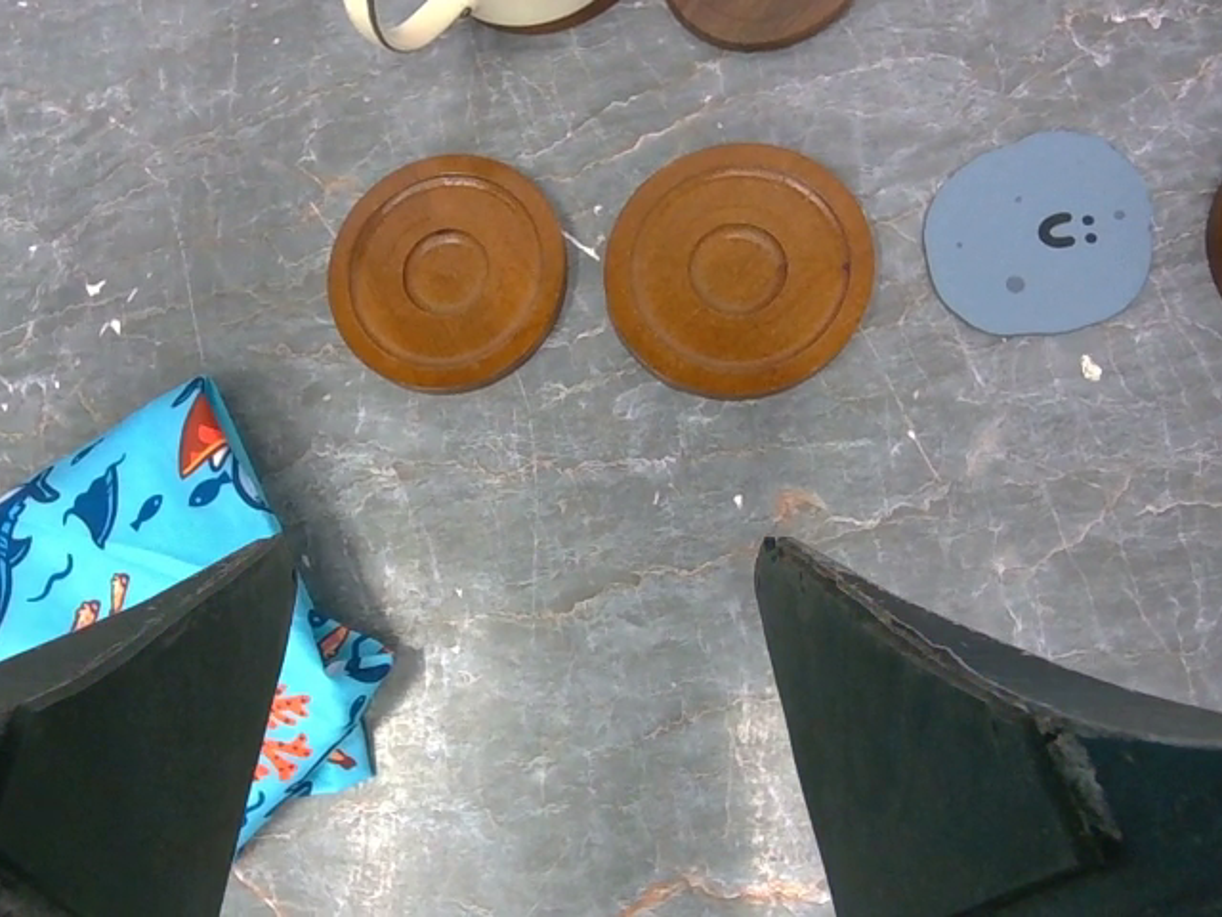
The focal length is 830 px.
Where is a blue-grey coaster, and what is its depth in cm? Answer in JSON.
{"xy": [1037, 234], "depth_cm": 32.7}
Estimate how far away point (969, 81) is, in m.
0.343
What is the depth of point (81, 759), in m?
0.080
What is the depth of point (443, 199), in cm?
37.3
